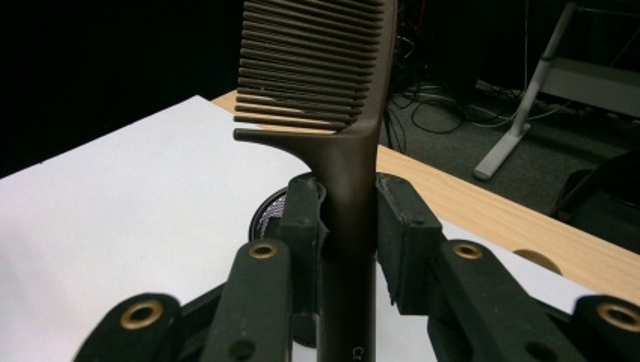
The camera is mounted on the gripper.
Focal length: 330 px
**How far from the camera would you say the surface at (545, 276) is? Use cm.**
28.9 centimeters

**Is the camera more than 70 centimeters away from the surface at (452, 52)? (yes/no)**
yes

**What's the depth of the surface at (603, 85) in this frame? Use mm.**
1212 millimeters

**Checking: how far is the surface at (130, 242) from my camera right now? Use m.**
0.336 meters

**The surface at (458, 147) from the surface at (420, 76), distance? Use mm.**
662 millimeters

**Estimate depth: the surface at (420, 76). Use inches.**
77.4 inches

